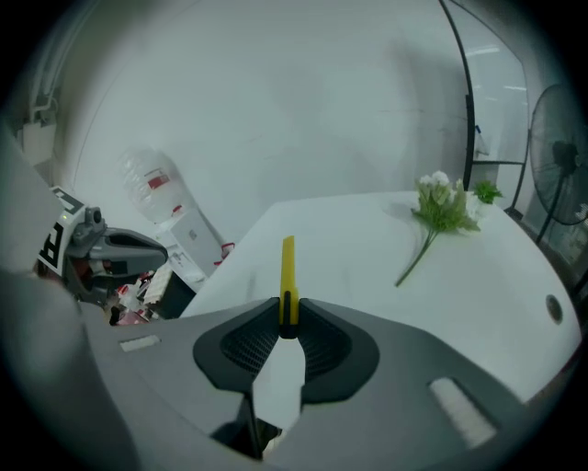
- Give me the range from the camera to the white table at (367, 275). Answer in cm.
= 22.0
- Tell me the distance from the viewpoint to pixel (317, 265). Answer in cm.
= 27.2
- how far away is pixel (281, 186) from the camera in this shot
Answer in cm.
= 76.9
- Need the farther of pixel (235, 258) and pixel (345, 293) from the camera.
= pixel (235, 258)
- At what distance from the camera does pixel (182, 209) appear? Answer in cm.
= 76.6
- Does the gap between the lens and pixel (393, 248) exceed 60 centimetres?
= nope
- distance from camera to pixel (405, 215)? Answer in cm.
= 30.8
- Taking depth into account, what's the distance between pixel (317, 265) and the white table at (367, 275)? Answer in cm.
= 9.8
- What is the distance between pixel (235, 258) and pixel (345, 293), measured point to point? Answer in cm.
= 29.0
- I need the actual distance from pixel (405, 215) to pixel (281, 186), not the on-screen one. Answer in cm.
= 62.6
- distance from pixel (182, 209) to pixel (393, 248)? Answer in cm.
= 107.7
